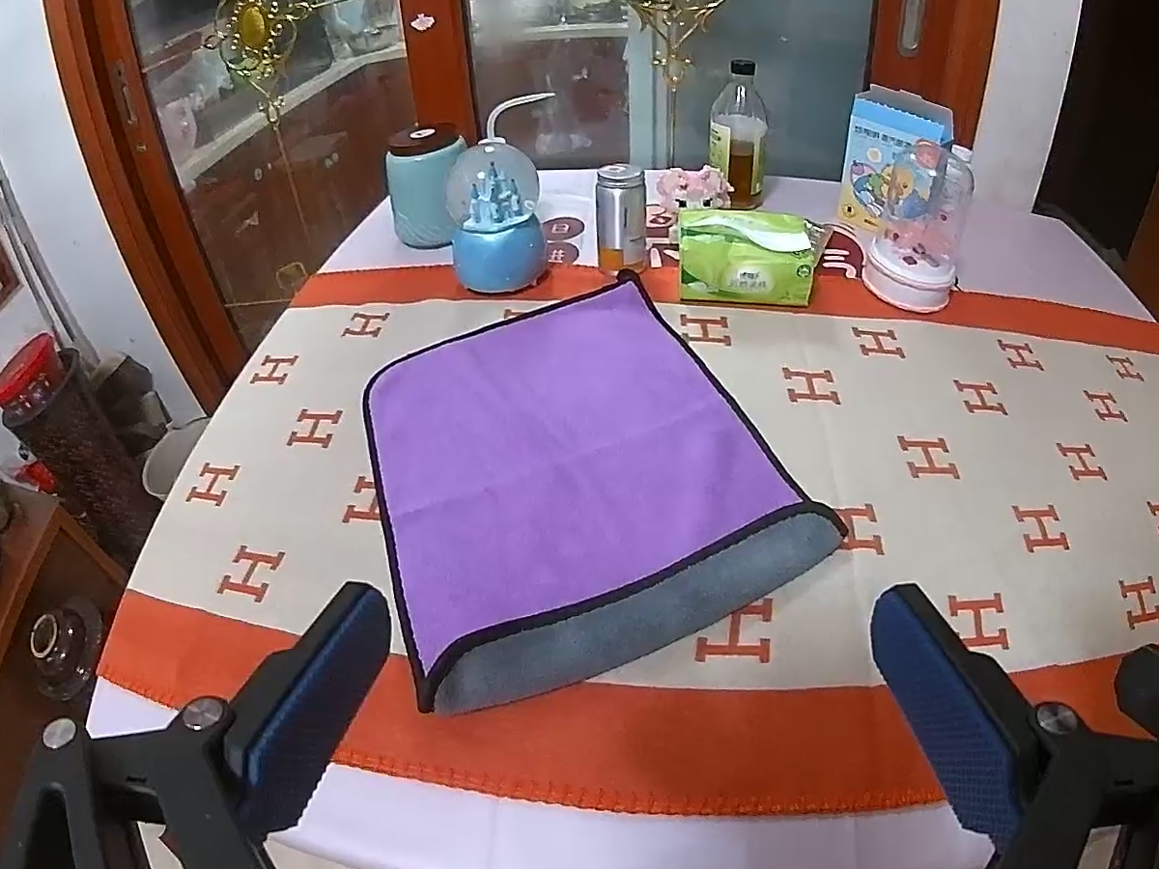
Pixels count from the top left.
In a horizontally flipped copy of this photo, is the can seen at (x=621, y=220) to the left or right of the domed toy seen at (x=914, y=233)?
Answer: Right
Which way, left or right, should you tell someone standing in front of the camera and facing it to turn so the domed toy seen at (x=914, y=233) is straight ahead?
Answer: Left
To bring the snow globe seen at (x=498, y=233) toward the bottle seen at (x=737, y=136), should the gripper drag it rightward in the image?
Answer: Yes
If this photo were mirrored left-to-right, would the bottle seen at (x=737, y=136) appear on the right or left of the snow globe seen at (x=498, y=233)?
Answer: Left
